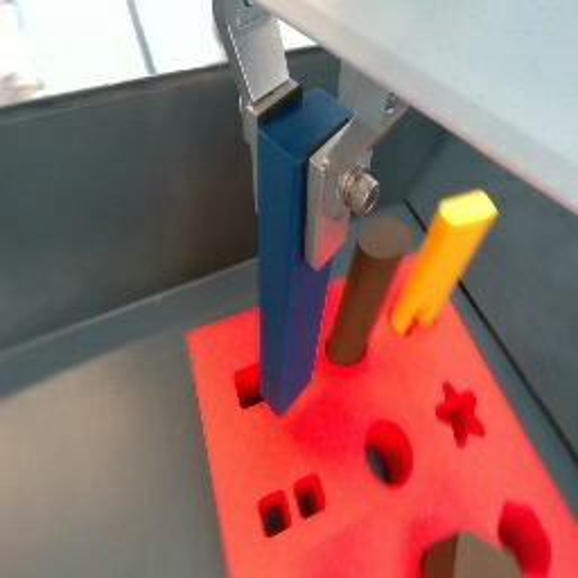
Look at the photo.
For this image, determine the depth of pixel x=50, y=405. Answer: roughly 0.297 metres
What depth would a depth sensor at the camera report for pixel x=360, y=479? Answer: roughly 0.244 metres
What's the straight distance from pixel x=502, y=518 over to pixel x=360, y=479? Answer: roughly 0.111 metres
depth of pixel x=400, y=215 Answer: roughly 0.438 metres
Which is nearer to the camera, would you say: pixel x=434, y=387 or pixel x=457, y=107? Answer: pixel x=457, y=107
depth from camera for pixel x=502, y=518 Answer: roughly 0.255 metres
